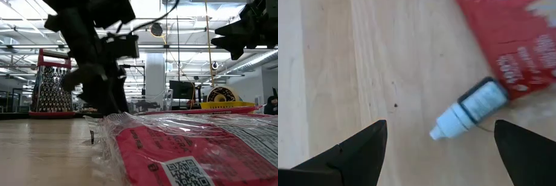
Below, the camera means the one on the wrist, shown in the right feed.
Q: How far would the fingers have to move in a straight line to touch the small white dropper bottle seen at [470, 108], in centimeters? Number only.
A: 1.9
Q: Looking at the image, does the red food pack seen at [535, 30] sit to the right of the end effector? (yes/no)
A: yes
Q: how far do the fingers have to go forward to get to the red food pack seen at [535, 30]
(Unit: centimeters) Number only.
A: 1.2
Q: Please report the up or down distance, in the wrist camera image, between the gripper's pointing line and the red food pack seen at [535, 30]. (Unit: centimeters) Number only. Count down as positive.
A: -5.1
